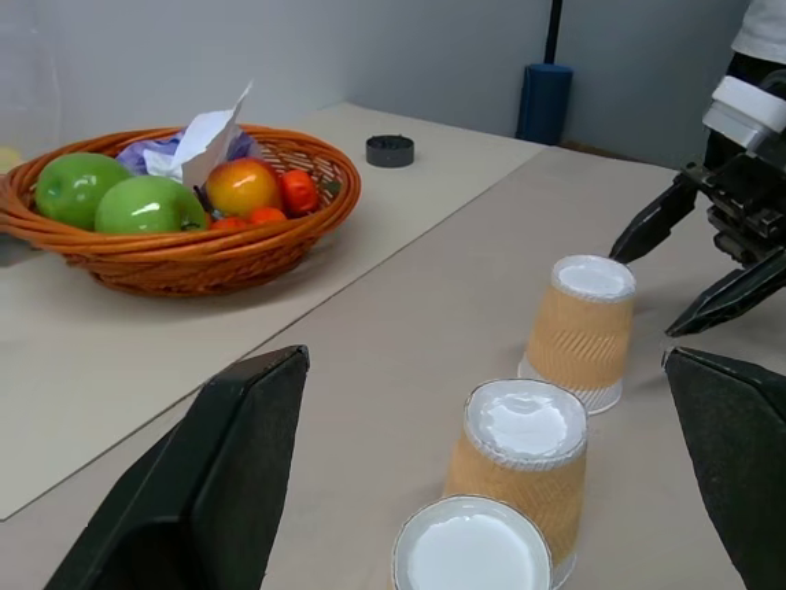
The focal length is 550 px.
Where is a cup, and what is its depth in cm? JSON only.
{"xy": [578, 346], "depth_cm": 32.4}
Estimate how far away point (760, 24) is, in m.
0.937
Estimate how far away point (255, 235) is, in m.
0.375
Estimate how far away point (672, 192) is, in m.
0.364
